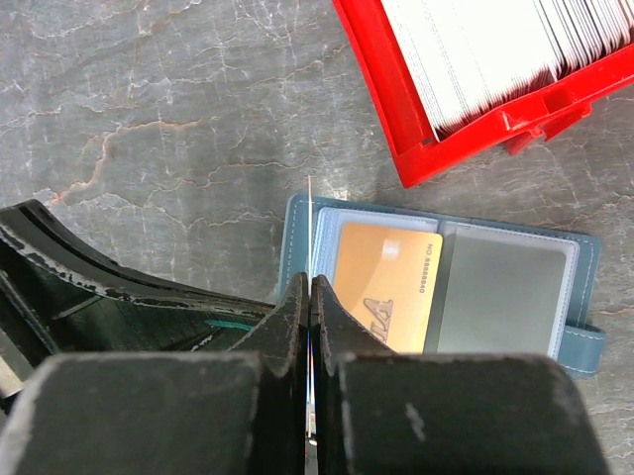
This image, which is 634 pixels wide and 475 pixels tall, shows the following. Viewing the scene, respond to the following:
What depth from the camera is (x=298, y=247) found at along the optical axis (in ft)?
0.575

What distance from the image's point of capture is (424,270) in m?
0.185

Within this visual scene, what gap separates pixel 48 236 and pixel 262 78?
0.501 ft

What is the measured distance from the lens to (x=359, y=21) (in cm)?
17.8

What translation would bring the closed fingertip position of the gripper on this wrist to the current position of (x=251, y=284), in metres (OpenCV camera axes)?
(-0.038, 0.011, 0.095)

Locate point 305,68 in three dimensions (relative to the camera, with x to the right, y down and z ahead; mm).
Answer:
(-6, -100, 226)

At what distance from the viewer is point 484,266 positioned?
0.199 metres

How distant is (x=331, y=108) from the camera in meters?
0.222

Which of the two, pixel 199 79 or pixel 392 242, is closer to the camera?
pixel 392 242

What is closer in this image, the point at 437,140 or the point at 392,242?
the point at 437,140

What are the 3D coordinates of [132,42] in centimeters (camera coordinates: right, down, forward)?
(-12.6, -13.5, 26.4)

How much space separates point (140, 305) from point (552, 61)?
0.174 m

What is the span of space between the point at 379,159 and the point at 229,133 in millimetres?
97

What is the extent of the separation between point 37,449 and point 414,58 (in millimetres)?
164

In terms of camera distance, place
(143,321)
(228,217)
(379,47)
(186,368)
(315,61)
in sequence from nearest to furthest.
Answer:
(186,368)
(143,321)
(379,47)
(315,61)
(228,217)

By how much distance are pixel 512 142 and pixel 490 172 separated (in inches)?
1.27

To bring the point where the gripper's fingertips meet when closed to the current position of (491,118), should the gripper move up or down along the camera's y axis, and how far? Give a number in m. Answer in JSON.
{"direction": "up", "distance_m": 0.058}

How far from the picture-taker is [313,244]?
17.7 cm

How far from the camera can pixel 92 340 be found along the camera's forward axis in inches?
5.48

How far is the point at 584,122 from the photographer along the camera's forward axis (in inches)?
7.23

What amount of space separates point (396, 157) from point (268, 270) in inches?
4.18

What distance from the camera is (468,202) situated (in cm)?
20.2

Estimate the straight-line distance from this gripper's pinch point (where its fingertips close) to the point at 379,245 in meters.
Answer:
0.047

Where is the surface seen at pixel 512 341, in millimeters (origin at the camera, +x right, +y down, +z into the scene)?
(98, 51, 191)

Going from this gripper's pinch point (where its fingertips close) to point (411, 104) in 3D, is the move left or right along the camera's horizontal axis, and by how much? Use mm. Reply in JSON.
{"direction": "right", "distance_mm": 43}

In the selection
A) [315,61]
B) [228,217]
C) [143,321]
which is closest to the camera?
[143,321]

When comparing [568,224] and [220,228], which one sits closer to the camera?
[568,224]
